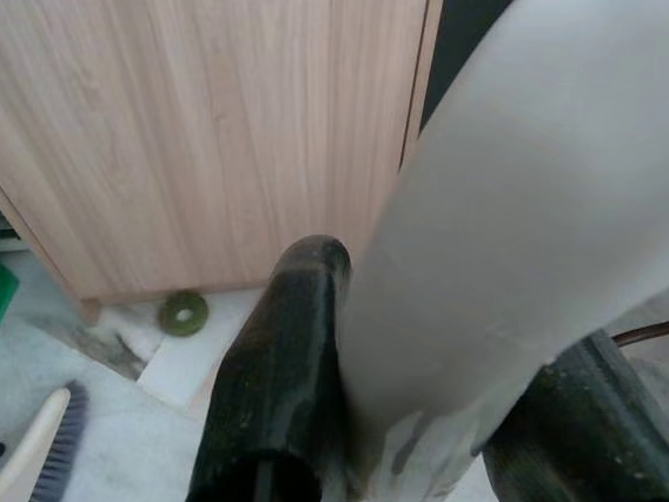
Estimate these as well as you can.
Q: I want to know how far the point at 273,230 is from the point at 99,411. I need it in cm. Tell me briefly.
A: Approximately 42.5 centimetres.
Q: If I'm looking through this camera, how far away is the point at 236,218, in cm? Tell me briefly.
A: 73.4 centimetres.
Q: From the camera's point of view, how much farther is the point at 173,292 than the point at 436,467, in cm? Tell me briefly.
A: Just about 80.9 centimetres.
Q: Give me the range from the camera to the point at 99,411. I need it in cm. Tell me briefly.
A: 79.1 centimetres or so.
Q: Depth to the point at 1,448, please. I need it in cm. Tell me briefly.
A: The depth is 74.3 centimetres.
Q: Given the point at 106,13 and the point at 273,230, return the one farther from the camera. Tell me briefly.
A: The point at 273,230, by depth.
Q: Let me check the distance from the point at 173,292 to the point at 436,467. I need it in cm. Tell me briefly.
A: My estimate is 86.9 centimetres.
